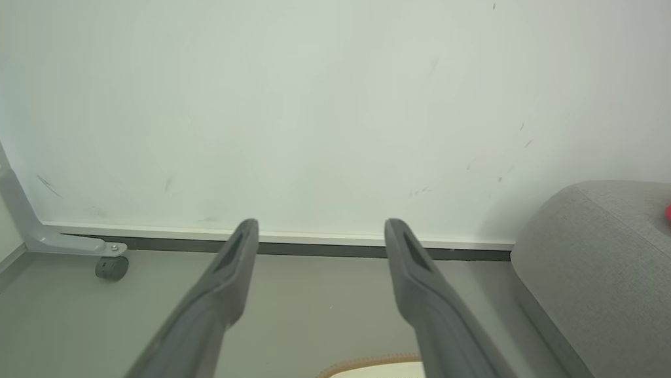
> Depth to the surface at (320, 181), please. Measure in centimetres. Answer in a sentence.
The camera's distance to the surface at (320, 181) comes out to 72.2 centimeters.
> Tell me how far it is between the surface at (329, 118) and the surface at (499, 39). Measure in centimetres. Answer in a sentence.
The surface at (329, 118) and the surface at (499, 39) are 34.3 centimeters apart.
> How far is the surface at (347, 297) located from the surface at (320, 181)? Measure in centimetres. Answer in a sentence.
The segment joining the surface at (347, 297) and the surface at (320, 181) has a length of 27.4 centimeters.
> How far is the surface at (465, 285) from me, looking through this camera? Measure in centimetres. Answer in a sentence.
The camera is separated from the surface at (465, 285) by 80.6 centimeters.
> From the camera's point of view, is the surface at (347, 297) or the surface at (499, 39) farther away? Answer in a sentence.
Of the surface at (499, 39) and the surface at (347, 297), the camera is farther from the surface at (347, 297).
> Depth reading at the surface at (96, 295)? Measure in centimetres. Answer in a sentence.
The surface at (96, 295) sits 62.6 centimeters from the camera.
